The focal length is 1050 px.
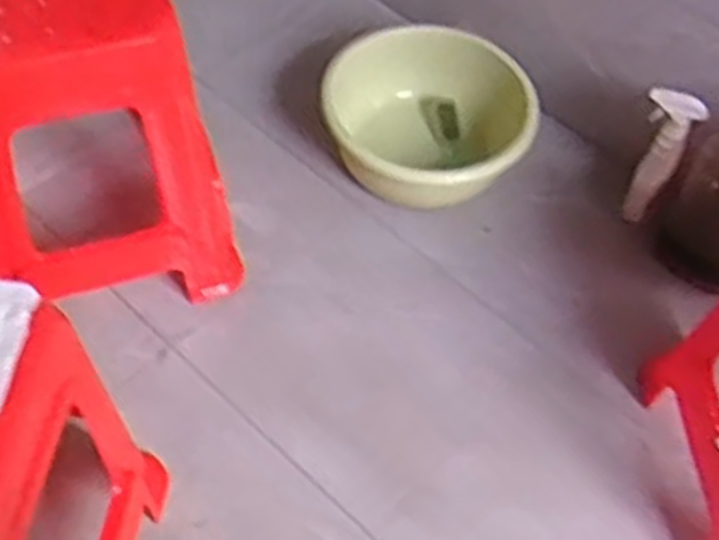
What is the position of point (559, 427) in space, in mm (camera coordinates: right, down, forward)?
(283, 223, 1507)

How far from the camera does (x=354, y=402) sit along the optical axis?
58.40 inches

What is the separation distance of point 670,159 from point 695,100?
0.103 m

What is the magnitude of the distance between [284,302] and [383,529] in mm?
380

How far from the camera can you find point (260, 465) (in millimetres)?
1431

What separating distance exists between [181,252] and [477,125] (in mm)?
581

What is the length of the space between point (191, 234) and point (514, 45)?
72.2cm

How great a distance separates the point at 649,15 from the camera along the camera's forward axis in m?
1.598

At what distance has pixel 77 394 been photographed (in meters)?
1.047

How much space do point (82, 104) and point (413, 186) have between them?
0.578 m

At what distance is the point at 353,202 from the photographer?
66.23 inches

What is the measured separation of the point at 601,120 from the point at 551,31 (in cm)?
16.8

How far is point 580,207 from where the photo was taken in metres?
1.694

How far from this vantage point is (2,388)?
36.64 inches

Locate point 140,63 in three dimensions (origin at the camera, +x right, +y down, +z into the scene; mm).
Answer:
(-265, -249, 1243)

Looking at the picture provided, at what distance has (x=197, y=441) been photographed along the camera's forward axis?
1.444 meters

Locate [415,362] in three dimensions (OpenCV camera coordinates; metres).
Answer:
(0.079, 0.134, 1.524)

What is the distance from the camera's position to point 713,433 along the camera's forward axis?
4.448 feet
